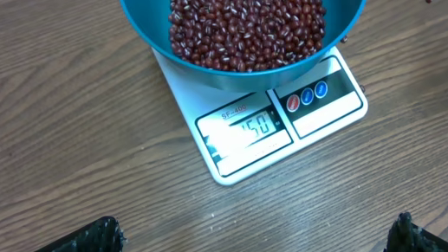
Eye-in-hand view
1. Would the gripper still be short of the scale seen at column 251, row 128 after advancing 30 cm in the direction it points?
No
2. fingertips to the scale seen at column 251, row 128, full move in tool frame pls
0.6 cm left, 2.9 cm down and 14.7 cm forward
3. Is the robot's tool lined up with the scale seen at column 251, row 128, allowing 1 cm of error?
No
